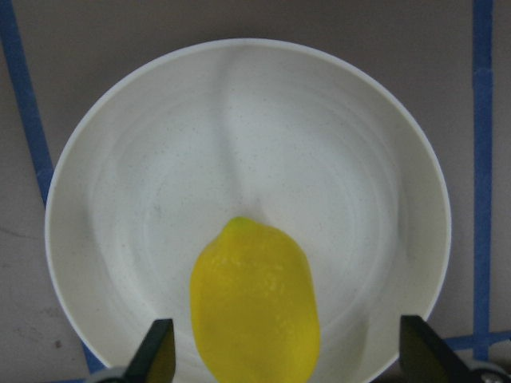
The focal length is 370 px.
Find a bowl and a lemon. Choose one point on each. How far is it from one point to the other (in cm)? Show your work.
Bowl: pixel (270, 132), depth ≈ 19.2 cm
Lemon: pixel (256, 323), depth ≈ 15.5 cm
Difference across the image ≈ 8.6 cm
Depth difference = 19.2 − 15.5 = 3.7 cm
Straight-line distance = √(difference across the image² + depth difference²) = √(8.6² + 3.7²) = 9.4 cm
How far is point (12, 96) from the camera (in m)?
0.188
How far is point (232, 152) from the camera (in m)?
0.194
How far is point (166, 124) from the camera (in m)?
0.187
